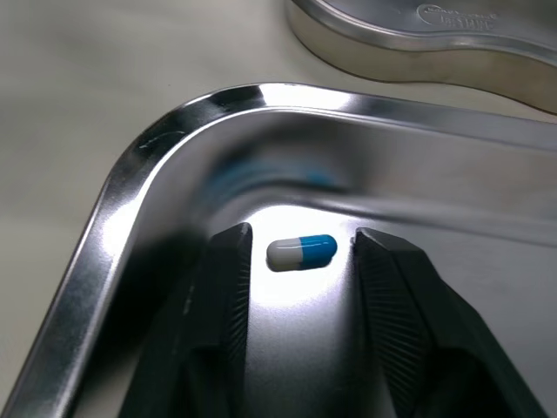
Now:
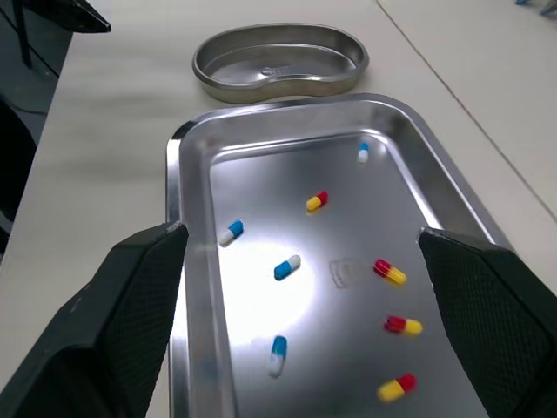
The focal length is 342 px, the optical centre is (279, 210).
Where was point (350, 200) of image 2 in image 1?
out of view
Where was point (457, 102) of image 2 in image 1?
out of view
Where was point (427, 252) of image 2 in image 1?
on the gripper
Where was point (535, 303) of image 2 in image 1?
on the gripper
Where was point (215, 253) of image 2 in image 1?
out of view
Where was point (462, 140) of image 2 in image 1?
out of view
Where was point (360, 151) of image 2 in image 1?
out of view
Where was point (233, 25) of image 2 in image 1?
out of view
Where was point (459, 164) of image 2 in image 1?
out of view
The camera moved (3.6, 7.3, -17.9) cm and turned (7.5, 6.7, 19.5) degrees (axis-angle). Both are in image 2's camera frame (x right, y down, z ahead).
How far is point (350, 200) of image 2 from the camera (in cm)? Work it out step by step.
Same point in image 1: out of view, so can't triangulate
Depth by eye ≈ 26.0 cm
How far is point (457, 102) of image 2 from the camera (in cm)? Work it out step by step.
Same point in image 1: out of view, so can't triangulate
Depth by eye ≈ 33.5 cm
